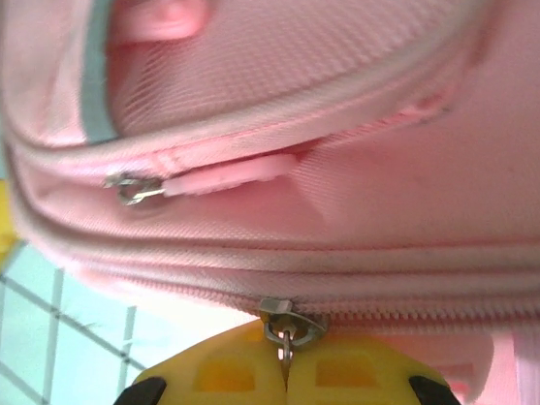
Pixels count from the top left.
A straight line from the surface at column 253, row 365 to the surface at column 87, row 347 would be thirty-three centimetres long.
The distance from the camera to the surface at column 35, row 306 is thirty-nine centimetres.
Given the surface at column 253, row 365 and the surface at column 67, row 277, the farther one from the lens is the surface at column 67, row 277.
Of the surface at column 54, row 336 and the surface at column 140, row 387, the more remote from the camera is the surface at column 54, row 336.
